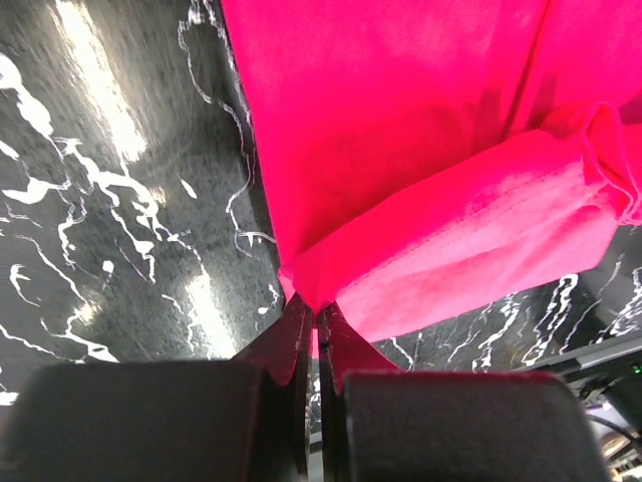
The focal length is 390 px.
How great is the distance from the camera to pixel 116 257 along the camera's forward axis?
0.191 metres

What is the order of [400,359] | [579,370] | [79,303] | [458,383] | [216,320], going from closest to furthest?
[458,383], [79,303], [216,320], [400,359], [579,370]

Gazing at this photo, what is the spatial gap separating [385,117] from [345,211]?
0.046 metres

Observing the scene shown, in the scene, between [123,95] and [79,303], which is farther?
[79,303]

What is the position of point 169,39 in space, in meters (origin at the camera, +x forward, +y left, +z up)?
(0.138, 0.055, 0.073)

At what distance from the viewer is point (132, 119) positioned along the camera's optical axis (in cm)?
15.2

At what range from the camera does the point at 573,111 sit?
0.181 metres

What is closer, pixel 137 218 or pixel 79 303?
pixel 137 218

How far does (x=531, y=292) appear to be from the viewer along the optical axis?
1.033 feet

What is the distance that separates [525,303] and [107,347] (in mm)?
311

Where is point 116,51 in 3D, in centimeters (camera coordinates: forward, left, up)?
(13.7, 7.3, 6.8)

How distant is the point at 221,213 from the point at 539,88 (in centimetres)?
16.1

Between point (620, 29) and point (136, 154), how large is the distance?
22.1cm

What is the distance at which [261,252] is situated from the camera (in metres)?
0.213

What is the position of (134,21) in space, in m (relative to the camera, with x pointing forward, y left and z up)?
(0.132, 0.064, 0.076)

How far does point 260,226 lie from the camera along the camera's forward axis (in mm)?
202

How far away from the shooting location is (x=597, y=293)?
1.141 feet

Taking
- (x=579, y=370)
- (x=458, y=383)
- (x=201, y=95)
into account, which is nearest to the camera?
(x=458, y=383)

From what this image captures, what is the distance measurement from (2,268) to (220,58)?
5.47 inches

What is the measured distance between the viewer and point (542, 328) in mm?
362

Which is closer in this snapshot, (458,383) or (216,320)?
(458,383)

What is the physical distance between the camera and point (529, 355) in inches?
15.55

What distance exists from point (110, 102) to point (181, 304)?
4.55 inches
